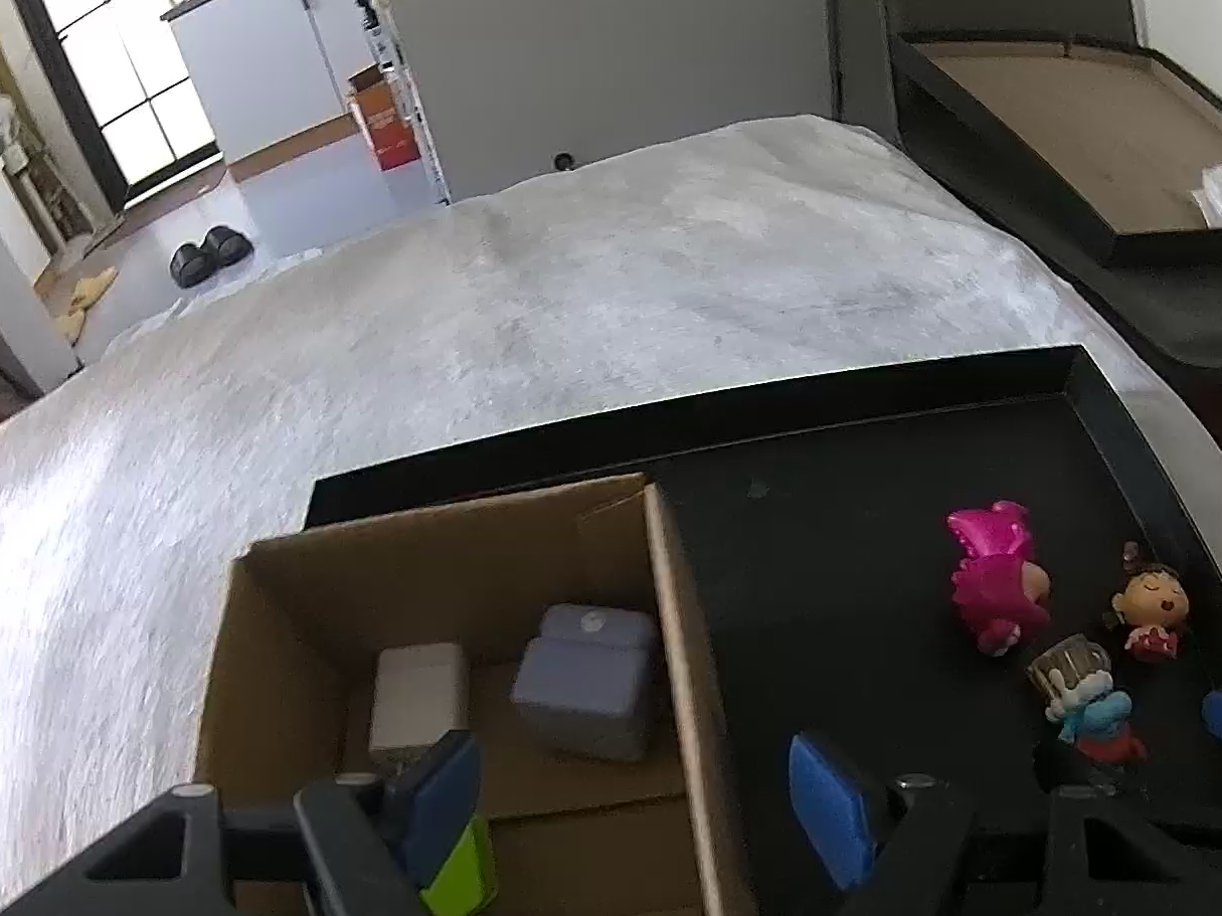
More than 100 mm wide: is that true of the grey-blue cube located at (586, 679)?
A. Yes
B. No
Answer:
B.
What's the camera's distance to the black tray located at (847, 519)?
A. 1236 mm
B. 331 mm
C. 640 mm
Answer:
B.
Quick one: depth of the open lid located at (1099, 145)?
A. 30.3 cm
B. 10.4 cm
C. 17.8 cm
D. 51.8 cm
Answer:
D.
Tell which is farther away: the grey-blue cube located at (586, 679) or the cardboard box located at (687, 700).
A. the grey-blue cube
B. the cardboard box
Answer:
A.
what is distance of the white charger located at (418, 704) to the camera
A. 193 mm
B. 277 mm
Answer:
B.
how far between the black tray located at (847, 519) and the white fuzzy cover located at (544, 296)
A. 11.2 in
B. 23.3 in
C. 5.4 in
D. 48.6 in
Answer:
A.
